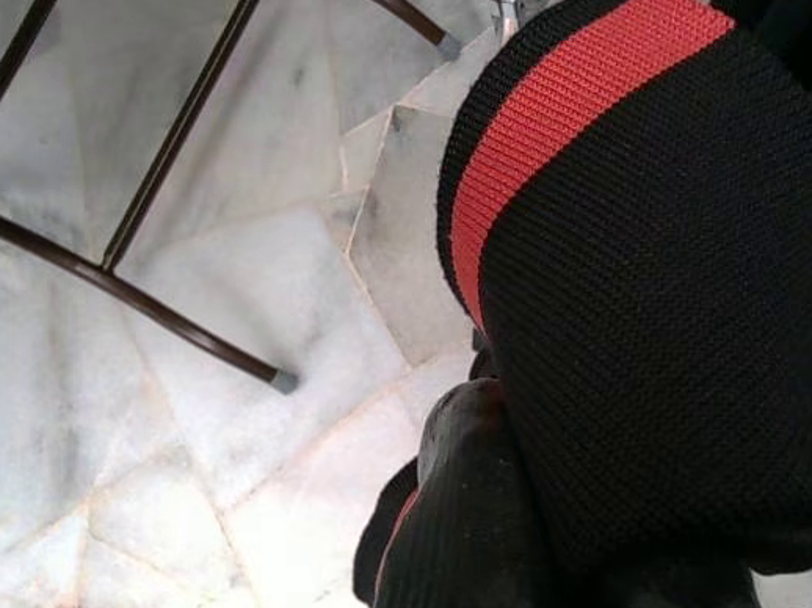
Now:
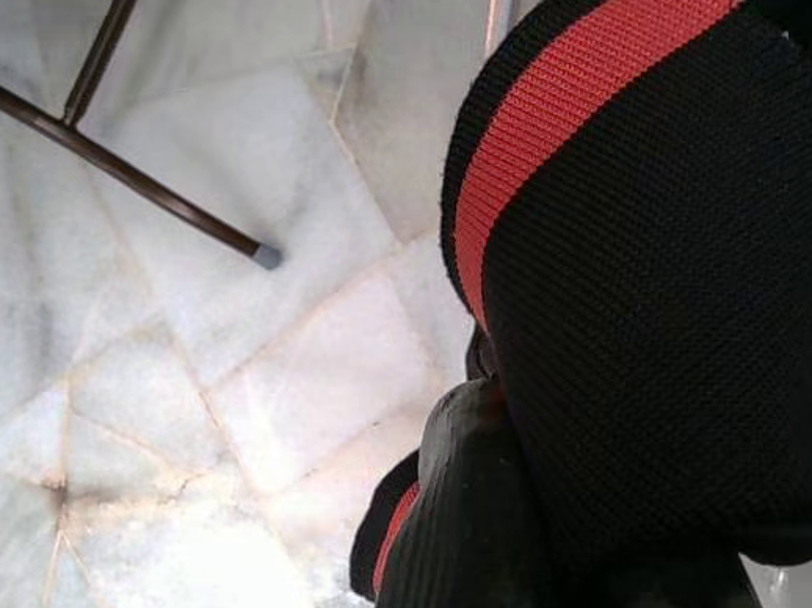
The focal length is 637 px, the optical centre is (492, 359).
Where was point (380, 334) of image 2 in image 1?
[391, 455]
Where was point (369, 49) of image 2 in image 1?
[380, 190]
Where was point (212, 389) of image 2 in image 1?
[228, 511]
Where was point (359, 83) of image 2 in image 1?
[372, 220]
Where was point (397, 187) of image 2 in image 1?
[407, 313]
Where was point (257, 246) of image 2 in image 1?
[275, 372]
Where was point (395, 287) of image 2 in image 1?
[406, 409]
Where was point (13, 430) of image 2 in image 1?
[32, 555]
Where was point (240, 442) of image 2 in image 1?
[253, 565]
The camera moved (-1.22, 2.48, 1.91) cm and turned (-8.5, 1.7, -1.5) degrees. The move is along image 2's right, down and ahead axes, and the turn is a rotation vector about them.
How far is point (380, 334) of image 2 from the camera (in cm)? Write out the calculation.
Same point in image 1: (391, 455)
Lens distortion: small
Corrected for the turn = (391, 455) rotated by (8.5, -1.7, 1.5) degrees = (371, 357)
Disparity in y = 357 - 334 = 23 px
Pixels from centre = 357 - 359 = -2 px
Depth = (focal length * move down - pixels from centre * move ahead) / disparity = (637 * 2.48 - (-2) * 1.91) / 23 = (1579.76 - (-3.82)) / 23 = 1583.58 / 23 = 68.9 cm
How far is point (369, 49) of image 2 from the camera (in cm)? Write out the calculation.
Same point in image 1: (380, 190)
Lens distortion: small
Corrected for the turn = (380, 190) rotated by (8.5, -1.7, 1.5) degrees = (360, 79)
Disparity in y = 79 - 49 = 30 px
Pixels from centre = 79 - 359 = -280 px
Depth = (focal length * move down - pixels from centre * move ahead) / disparity = (637 * 2.48 - (-280) * 1.91) / 30 = (1579.76 - (-534.8)) / 30 = 2114.56 / 30 = 70.5 cm
